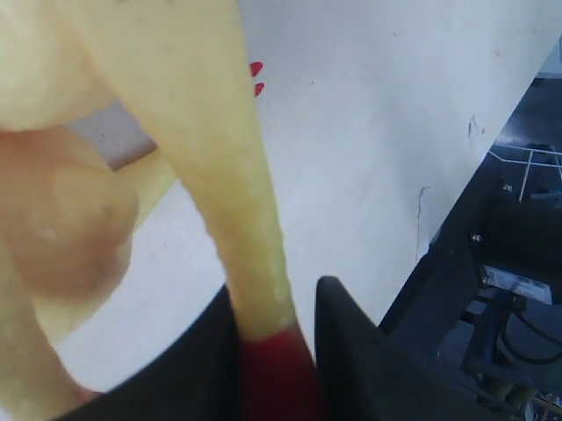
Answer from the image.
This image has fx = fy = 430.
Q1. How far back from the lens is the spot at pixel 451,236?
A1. About 41.4 cm.

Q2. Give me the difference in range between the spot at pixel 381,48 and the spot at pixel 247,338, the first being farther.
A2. About 22.4 cm.

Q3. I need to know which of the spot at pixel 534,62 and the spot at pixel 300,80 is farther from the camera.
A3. The spot at pixel 534,62.

